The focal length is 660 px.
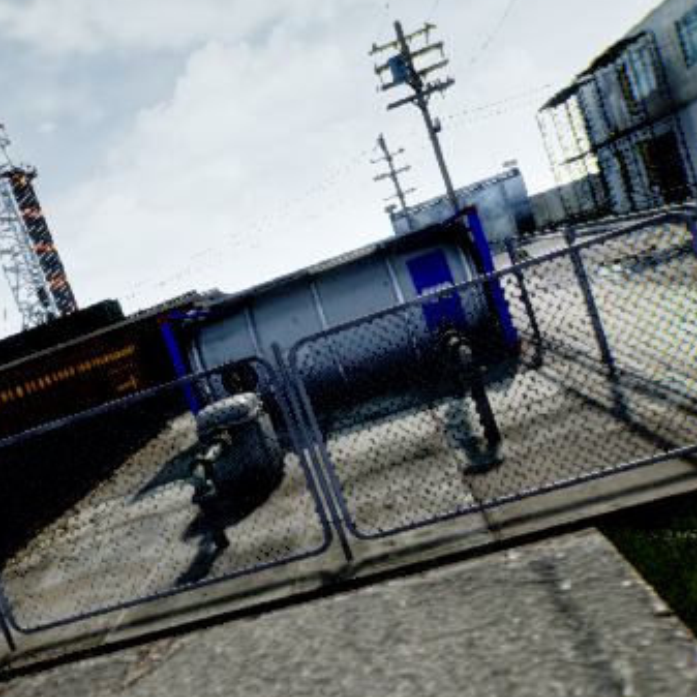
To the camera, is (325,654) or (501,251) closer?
(325,654)

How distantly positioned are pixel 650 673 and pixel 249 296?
39.7ft

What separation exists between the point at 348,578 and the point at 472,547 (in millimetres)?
1129

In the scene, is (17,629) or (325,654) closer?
(325,654)

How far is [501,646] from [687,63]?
39.5m

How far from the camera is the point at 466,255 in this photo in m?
13.7

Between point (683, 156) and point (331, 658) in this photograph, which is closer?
point (331, 658)

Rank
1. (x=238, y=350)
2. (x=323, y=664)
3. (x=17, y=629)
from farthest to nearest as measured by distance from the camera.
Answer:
(x=238, y=350), (x=17, y=629), (x=323, y=664)

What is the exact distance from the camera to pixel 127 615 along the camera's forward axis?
661 cm

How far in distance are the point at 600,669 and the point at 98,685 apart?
10.5 ft

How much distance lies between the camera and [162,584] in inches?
282

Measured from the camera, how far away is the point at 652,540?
5.34 meters

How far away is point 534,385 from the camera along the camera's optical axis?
1068 centimetres

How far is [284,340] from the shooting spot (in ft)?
45.5

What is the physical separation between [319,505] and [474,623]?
2.65 m

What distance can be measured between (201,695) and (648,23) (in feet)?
140

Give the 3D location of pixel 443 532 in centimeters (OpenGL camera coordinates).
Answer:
(84, -175, -639)

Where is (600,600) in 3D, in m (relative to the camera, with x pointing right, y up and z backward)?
(1.31, -1.36, -3.75)

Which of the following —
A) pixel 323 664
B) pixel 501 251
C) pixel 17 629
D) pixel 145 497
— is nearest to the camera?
pixel 323 664

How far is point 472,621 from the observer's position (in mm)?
3876

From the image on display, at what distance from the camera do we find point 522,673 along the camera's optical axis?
3325mm

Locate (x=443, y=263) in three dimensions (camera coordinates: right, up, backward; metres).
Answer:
(1.78, 1.67, -13.74)

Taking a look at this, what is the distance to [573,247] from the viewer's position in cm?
600
